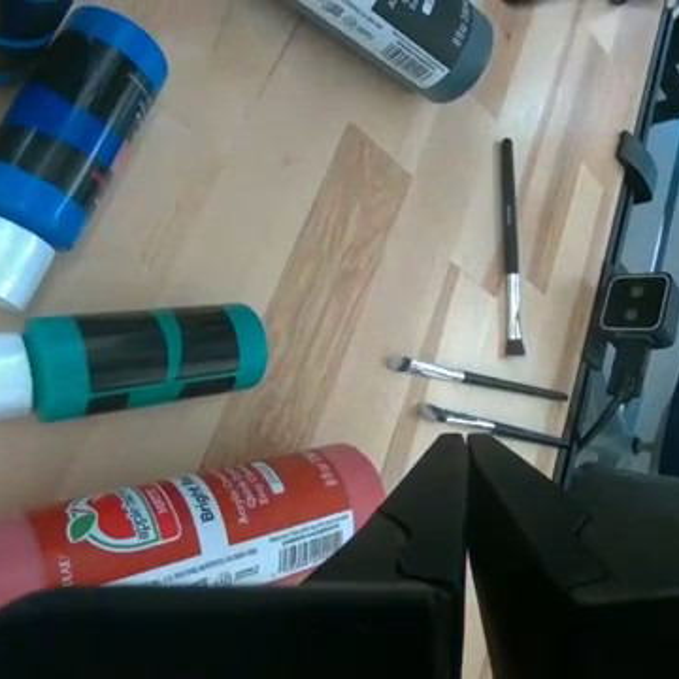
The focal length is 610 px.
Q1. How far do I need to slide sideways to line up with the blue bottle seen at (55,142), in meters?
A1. left by 0.12 m

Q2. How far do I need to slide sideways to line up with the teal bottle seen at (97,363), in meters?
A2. left by 0.11 m

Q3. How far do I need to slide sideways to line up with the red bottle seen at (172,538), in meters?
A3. left by 0.09 m

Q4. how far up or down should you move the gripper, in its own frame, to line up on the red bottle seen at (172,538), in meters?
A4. down by 0.07 m

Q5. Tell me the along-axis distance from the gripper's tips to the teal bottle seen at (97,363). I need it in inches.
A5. 3 in

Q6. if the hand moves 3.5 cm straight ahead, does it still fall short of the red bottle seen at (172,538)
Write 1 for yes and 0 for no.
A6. 1

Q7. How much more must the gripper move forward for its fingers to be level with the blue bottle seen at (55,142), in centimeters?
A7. 10 cm

